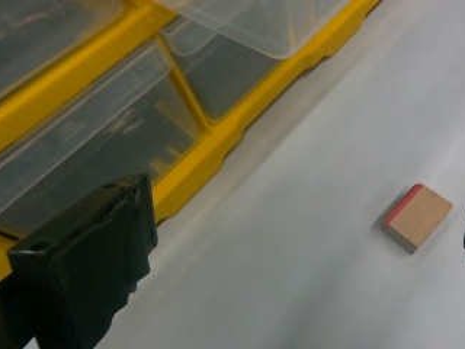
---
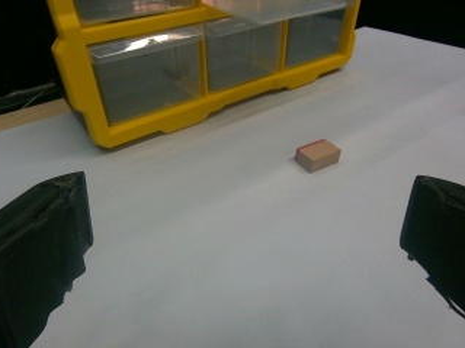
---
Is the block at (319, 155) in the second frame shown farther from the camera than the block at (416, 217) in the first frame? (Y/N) Y
